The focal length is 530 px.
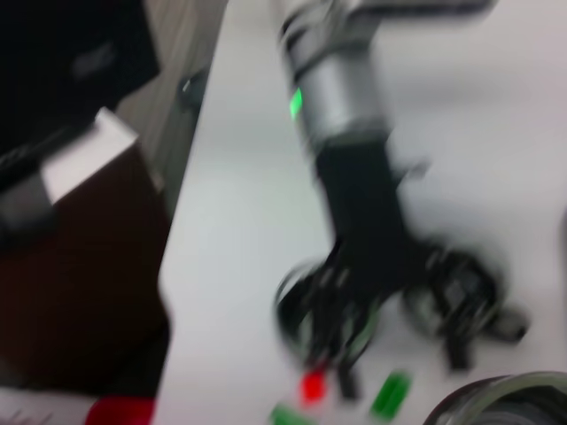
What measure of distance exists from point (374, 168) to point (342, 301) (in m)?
0.081

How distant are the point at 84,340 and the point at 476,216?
757 millimetres

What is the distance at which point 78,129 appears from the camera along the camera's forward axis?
801 millimetres

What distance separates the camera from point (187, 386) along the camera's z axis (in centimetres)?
41.0

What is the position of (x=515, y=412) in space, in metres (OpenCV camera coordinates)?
(0.142, 0.124, 0.341)

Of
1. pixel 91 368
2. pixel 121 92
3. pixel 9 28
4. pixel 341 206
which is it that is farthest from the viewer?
pixel 91 368

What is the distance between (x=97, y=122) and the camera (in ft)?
2.693

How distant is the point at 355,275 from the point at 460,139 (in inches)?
9.86

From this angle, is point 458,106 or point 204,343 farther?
point 458,106

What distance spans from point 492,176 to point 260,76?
0.257 m

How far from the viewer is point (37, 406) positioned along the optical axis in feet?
3.010

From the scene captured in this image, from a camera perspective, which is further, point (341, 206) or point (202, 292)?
point (202, 292)

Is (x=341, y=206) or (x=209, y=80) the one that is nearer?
(x=341, y=206)

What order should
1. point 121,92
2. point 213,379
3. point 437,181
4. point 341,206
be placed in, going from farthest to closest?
point 121,92 → point 437,181 → point 213,379 → point 341,206

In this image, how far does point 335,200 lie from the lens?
30.4 cm

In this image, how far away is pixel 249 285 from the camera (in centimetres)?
44.9

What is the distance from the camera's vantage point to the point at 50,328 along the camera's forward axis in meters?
0.880

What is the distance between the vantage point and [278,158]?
516mm

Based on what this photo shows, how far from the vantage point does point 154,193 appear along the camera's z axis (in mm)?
883

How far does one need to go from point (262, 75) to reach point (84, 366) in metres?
0.704

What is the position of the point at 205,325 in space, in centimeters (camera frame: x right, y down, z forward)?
(-6.8, 8.9, 43.4)

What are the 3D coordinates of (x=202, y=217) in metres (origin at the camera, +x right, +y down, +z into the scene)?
(-0.079, 0.001, 0.489)

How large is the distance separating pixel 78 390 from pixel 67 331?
0.188 m
